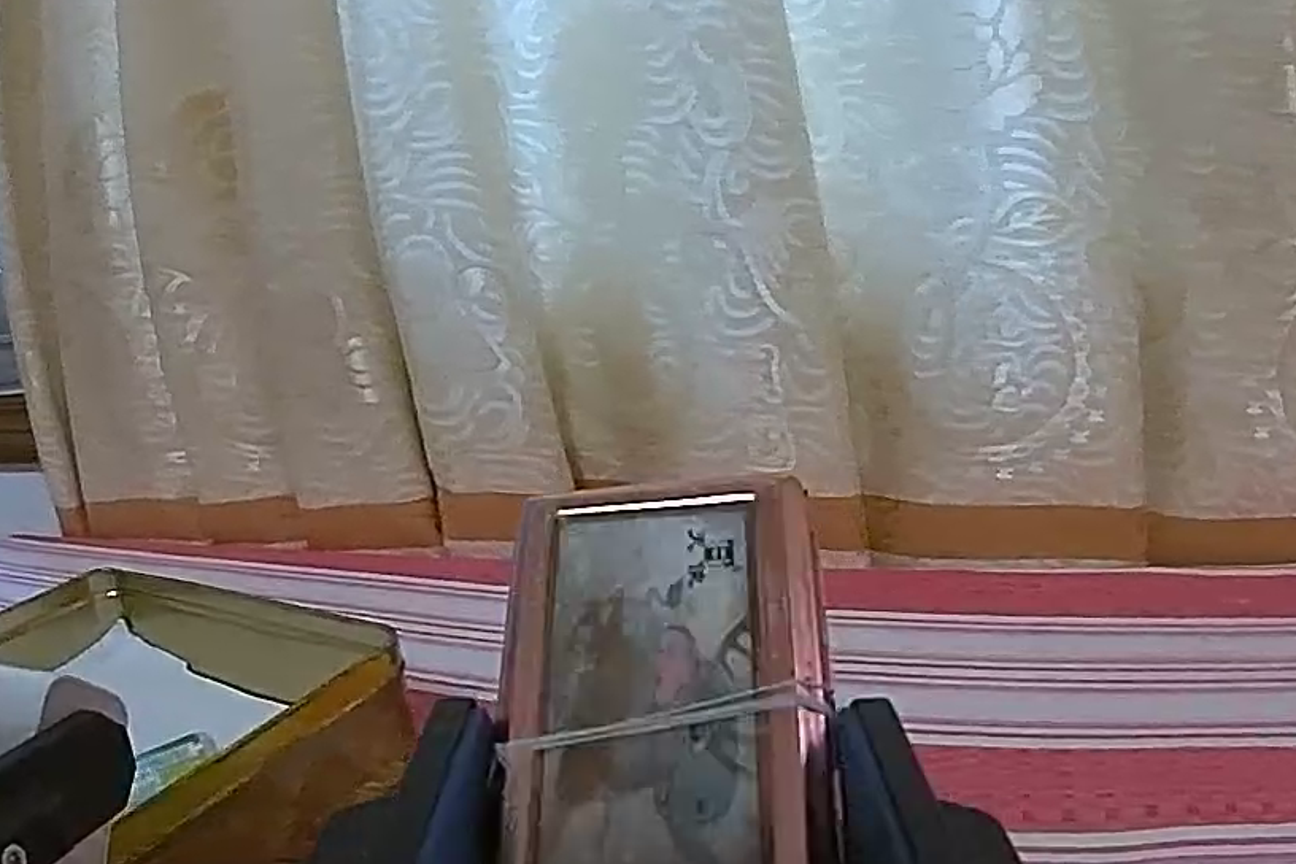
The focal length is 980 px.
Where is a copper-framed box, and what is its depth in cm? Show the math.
Position in the image: (596, 642)
Opposite edges: (505, 743), (828, 743)
Apparent size = 828 - 505 = 323 px
Actual size: about 3.9 cm
Depth = focal length * actual size / apparent size = 980 * 3.9 / 323 = 11.8 cm
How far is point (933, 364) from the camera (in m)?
0.48
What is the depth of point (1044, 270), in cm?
43.8
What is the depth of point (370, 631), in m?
0.33
